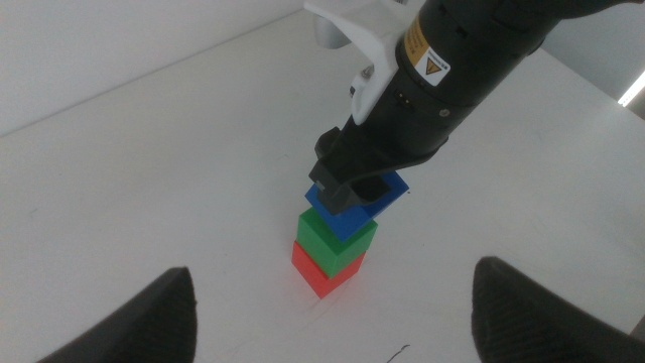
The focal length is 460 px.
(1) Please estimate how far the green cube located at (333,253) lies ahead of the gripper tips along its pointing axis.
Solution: 23.4 centimeters.
